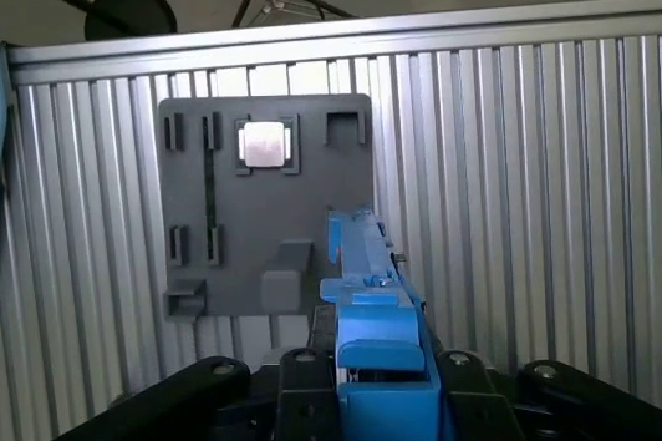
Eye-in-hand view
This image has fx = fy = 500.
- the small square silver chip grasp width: 4.3 centimetres
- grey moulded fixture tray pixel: x=265, y=227
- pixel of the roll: not in frame
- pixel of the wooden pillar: no wooden pillar in this image
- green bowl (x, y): not in frame
